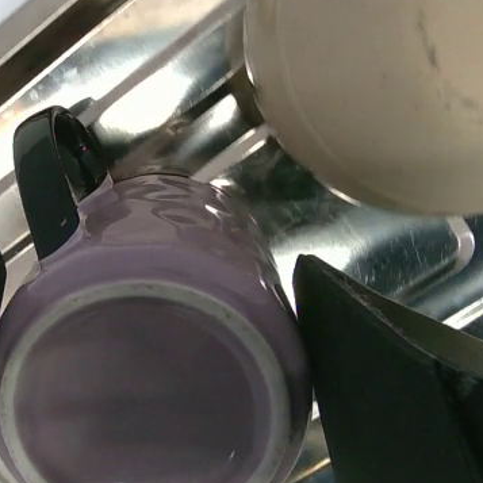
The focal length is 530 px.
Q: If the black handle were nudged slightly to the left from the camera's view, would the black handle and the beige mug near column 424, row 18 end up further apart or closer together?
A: Further apart
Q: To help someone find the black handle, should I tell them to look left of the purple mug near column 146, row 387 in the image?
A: Yes
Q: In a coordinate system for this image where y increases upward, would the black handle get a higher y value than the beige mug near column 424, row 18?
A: No
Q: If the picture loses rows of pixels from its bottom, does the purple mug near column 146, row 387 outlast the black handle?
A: No
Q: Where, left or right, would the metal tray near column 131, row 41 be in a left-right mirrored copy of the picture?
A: Right
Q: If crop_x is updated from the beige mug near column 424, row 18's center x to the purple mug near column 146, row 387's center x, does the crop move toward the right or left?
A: Left
